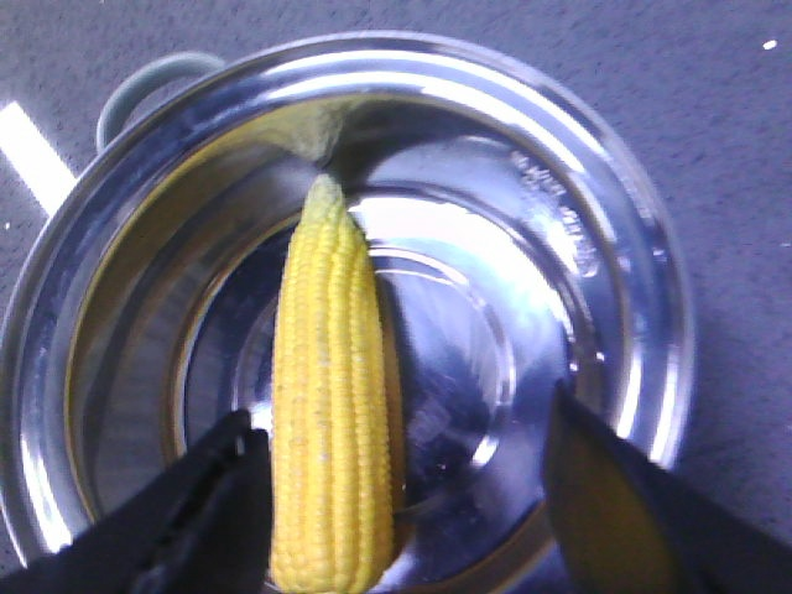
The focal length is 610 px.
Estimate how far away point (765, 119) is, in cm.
35.6
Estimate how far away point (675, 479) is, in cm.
7.8
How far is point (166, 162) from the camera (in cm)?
24.9
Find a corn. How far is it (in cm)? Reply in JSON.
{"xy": [331, 457], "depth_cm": 22.6}
